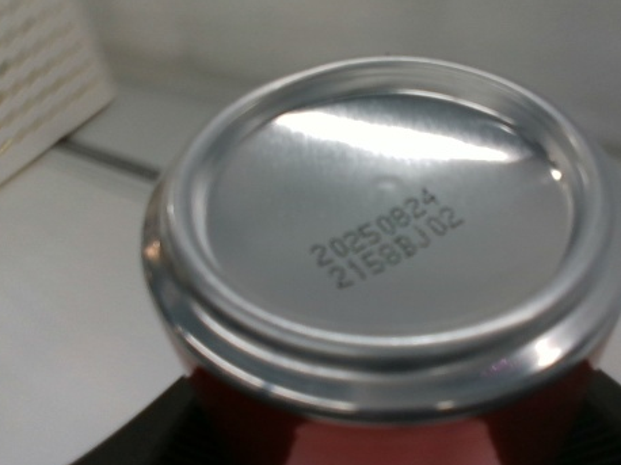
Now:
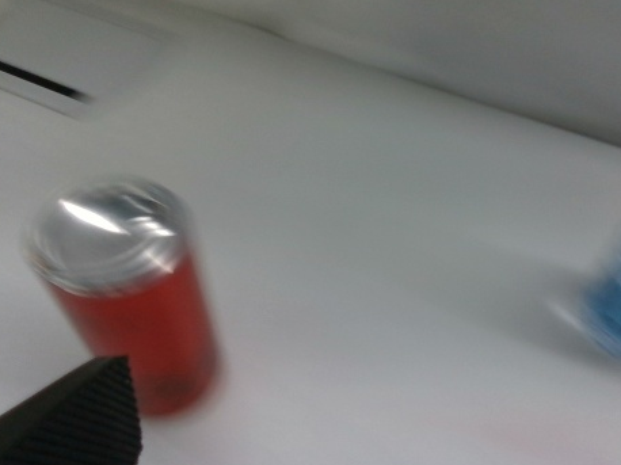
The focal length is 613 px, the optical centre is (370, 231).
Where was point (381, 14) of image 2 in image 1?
[581, 58]
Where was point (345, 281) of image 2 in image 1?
hidden
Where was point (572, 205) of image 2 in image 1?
out of view
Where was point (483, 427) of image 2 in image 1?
out of view
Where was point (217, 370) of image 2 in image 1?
out of view
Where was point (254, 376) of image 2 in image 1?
out of view
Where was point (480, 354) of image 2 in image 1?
out of view
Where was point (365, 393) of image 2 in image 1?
out of view
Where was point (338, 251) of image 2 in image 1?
hidden
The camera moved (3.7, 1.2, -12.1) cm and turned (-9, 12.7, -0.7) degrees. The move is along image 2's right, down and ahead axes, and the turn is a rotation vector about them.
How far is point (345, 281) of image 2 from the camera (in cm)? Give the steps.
Same point in image 1: hidden, so can't triangulate
Depth: about 39.4 cm
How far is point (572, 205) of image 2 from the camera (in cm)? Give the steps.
Same point in image 1: out of view, so can't triangulate
Depth: about 45.0 cm
